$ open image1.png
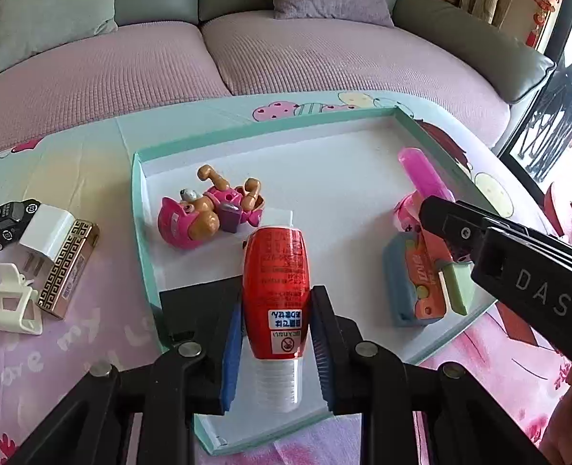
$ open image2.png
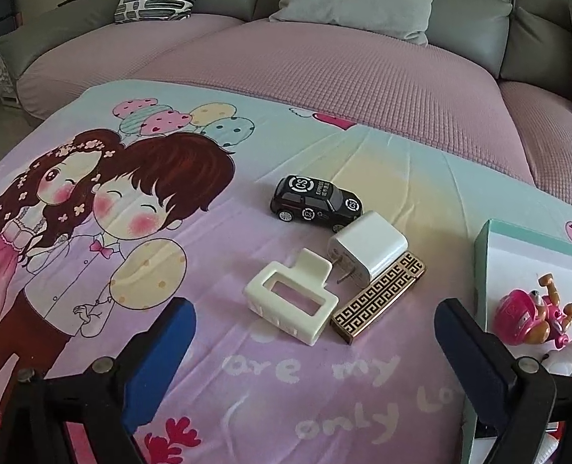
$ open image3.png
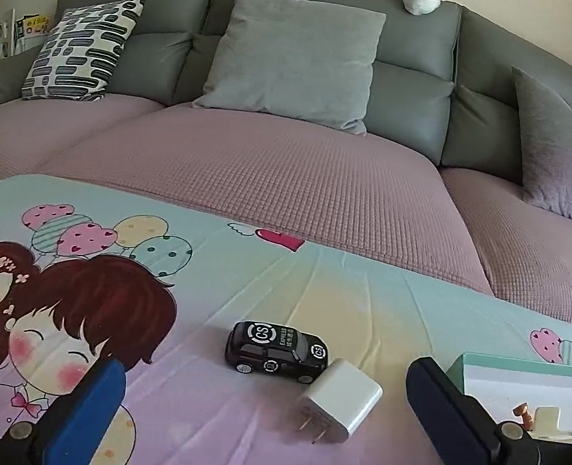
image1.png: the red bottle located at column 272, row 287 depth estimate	10.9 cm
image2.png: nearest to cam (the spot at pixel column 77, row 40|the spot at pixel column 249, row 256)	the spot at pixel column 249, row 256
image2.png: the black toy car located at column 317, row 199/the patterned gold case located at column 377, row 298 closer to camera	the patterned gold case
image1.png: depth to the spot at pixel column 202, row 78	40.4 cm
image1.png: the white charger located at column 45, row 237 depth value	17.0 cm
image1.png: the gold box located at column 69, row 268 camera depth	17.1 cm
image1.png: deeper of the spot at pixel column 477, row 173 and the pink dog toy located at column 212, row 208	the spot at pixel column 477, row 173
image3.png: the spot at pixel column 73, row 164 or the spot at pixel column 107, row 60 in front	the spot at pixel column 73, row 164
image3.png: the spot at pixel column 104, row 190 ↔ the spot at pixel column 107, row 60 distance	69.0 cm
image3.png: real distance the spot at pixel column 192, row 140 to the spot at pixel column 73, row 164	21.5 cm
